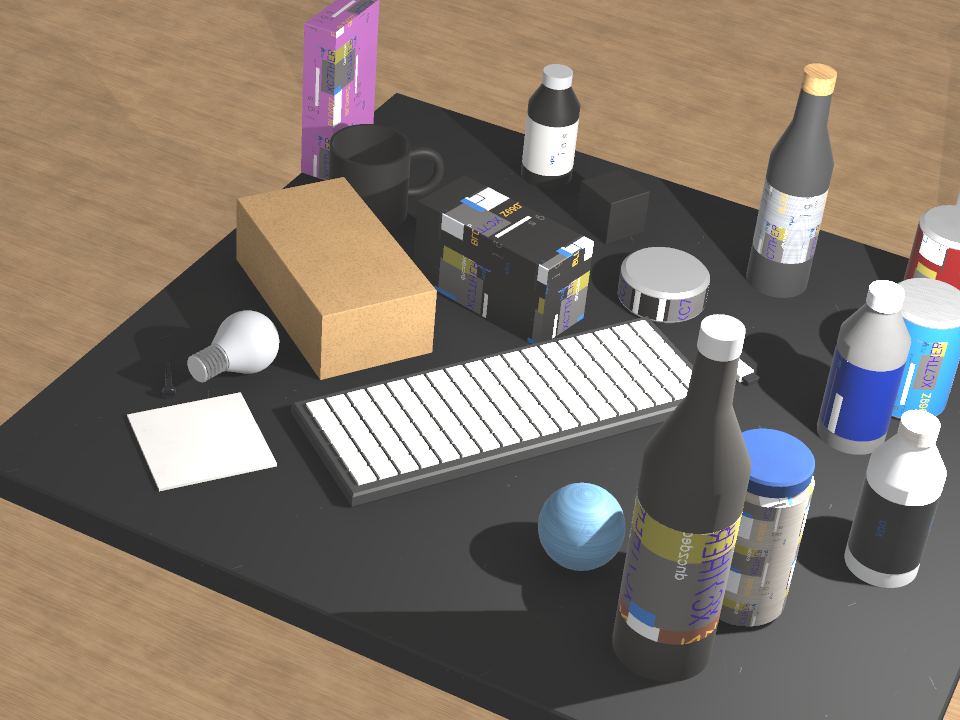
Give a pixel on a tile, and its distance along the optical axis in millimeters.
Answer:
(200, 441), 1561 millimeters

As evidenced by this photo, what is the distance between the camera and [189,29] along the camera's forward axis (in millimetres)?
3584

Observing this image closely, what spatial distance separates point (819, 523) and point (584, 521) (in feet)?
0.755

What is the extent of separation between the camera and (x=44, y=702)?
2.215 meters

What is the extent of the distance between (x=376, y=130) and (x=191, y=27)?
6.049 ft

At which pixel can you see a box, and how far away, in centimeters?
(502, 259), 168.6 centimeters

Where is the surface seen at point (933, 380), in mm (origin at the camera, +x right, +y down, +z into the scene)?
(398, 18, 1631)

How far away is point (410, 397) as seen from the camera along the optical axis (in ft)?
5.271

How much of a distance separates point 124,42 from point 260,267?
1.932 meters

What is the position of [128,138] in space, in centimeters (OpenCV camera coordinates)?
(-61.4, -38.7, 324.8)

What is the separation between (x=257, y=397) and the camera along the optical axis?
1.618m

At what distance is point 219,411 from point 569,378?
0.308 metres

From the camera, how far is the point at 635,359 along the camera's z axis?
1675 mm

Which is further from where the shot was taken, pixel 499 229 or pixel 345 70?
pixel 345 70

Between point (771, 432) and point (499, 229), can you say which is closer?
point (771, 432)

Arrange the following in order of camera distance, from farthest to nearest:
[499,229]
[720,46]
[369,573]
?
1. [720,46]
2. [499,229]
3. [369,573]

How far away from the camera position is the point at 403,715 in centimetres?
224.3

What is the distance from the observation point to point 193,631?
2.326 m

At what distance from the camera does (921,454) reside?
142.1cm
